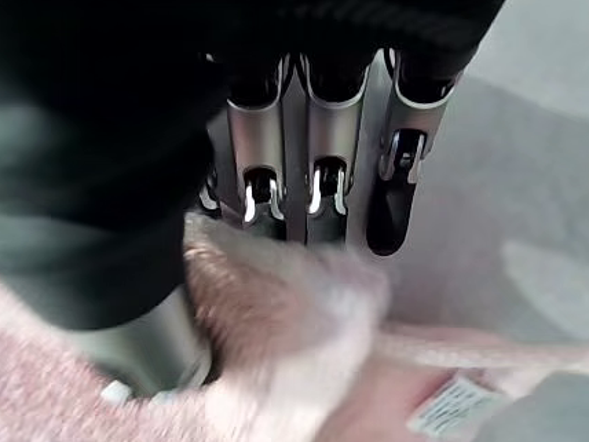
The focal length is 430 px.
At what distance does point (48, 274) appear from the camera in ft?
0.236

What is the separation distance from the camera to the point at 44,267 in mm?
70

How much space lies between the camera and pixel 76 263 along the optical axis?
0.071 metres

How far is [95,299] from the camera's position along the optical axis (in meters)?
0.081

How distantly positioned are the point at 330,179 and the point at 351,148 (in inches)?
0.45

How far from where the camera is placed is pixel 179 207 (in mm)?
86

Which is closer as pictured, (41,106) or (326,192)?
(41,106)

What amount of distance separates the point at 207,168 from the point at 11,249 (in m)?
0.038

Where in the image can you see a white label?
(450, 405)

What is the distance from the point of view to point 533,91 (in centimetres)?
17.3

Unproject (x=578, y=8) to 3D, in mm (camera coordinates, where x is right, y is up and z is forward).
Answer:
(97, 72, 161)

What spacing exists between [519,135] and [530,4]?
0.045 m

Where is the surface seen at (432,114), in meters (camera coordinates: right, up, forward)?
(0.039, 0.030, 0.130)

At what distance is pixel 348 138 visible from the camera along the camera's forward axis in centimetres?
13.7

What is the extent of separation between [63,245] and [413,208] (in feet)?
0.497

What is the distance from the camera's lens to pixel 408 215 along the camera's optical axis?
158 mm

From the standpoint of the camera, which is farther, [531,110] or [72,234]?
[531,110]

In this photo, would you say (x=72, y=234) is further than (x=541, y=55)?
No
